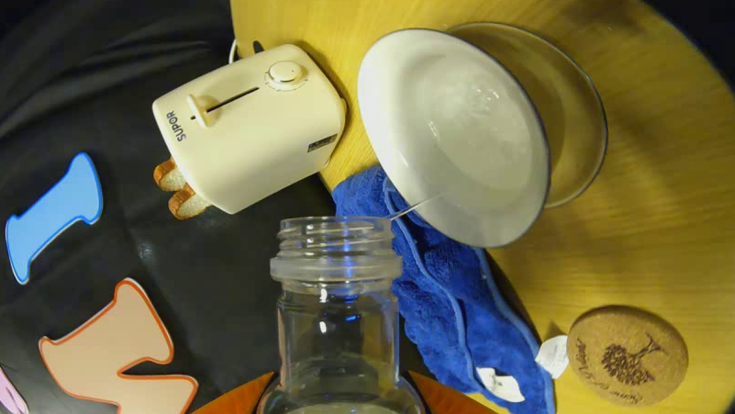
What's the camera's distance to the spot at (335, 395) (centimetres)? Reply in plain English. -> I'd estimate 7.4 centimeters.
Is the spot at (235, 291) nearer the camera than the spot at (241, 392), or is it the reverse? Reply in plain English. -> That would be the spot at (241, 392).
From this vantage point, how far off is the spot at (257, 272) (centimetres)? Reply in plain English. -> 38.6 centimeters or so.
